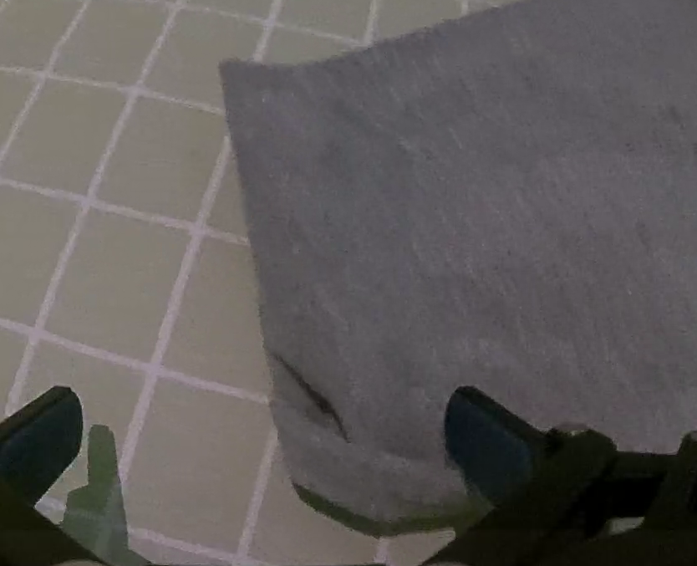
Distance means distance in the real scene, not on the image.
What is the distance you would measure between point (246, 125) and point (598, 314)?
0.432 ft

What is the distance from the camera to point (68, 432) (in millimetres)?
114

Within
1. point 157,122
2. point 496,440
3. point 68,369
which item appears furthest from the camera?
point 157,122

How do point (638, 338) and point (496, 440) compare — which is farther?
point (638, 338)

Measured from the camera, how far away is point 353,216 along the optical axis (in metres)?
0.193

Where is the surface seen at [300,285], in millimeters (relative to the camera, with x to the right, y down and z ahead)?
(-14, 1, 181)

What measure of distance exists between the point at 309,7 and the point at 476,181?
0.103 metres

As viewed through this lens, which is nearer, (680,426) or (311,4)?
(680,426)

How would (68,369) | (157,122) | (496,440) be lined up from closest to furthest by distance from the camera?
(496,440) < (68,369) < (157,122)

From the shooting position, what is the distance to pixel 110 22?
22.0 cm

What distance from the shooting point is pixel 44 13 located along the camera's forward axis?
0.712 ft

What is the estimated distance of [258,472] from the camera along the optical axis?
169 millimetres

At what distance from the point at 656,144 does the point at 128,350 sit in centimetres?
21.3

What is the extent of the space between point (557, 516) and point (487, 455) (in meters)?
0.041

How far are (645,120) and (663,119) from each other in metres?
0.011

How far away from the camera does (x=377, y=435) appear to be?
0.554 feet

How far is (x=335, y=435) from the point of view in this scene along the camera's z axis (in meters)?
0.168

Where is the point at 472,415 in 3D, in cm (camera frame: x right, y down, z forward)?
(2.6, 2.7, 12.4)

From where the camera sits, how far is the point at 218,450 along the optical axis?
169 mm

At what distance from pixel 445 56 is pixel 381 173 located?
6.5 cm

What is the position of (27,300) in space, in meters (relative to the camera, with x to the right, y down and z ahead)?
(-0.097, 0.007, 0.172)

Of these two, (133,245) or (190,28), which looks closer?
(133,245)

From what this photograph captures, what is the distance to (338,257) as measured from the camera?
0.186 metres
